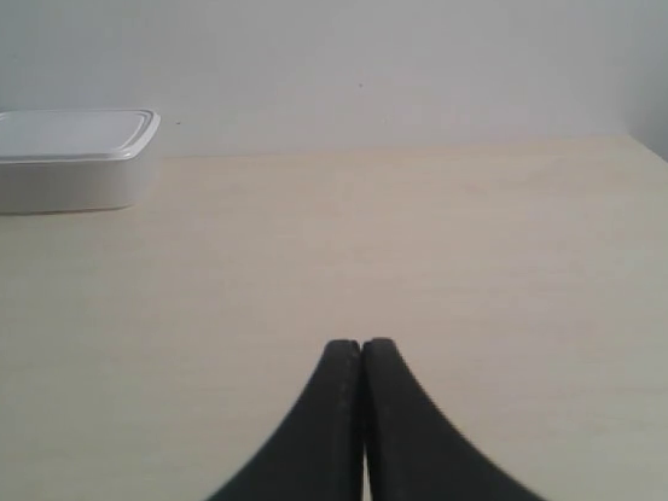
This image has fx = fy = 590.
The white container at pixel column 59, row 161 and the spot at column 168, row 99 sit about 14.9 cm from each other.
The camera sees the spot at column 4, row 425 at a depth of 37.2 cm.
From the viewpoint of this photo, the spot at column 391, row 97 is 66.8 cm away.
